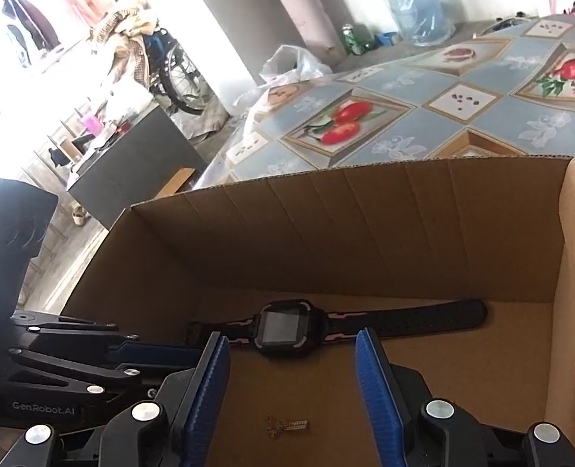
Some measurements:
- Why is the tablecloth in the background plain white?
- It isn't; it has a tiled pattern with red fruit.
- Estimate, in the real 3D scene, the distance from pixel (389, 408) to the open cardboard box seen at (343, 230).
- Close to 13.5 centimetres.
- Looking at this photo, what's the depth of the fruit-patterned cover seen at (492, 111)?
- The camera is 30.9 centimetres from the fruit-patterned cover seen at (492, 111).
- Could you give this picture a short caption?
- Robot gripper reaching into a cardboard box
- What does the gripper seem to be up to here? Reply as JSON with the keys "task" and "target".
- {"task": "reaching into a box, likely to pick up or having just put down an item", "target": "watch"}
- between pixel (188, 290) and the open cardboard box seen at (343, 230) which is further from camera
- Pixel (188, 290).
